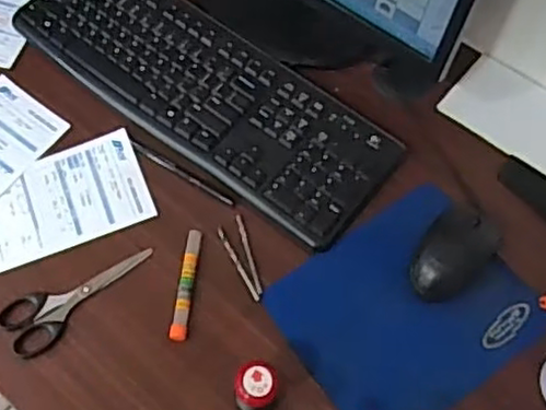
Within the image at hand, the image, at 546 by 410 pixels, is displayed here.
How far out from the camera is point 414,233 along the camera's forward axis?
0.725 m

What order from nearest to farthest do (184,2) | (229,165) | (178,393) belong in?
(178,393) → (229,165) → (184,2)

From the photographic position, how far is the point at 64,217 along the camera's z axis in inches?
28.70

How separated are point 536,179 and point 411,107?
0.145 metres

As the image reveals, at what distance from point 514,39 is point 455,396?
372 mm

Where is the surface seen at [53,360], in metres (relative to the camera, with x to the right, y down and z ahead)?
(-0.199, 0.140, 0.665)

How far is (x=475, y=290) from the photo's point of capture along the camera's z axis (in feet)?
2.326

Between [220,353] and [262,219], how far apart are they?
13.5 cm

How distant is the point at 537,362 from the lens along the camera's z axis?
2.248ft

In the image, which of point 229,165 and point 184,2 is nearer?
point 229,165

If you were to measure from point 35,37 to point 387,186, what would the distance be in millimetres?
420

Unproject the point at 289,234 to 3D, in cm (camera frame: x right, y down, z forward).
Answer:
(1.5, 2.8, 71.8)

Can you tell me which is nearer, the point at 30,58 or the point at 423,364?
the point at 423,364

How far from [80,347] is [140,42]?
13.19 inches

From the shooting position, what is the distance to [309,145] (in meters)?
0.750

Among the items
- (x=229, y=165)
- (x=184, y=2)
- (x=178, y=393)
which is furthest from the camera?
(x=184, y=2)

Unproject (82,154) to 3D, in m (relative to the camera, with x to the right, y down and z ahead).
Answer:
(-0.198, -0.052, 0.754)

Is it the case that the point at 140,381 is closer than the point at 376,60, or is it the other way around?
the point at 140,381

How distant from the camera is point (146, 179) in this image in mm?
744

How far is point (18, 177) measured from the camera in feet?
2.440

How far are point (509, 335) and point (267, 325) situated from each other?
21.9 centimetres

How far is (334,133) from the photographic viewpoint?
754mm

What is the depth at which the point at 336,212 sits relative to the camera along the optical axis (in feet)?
2.368
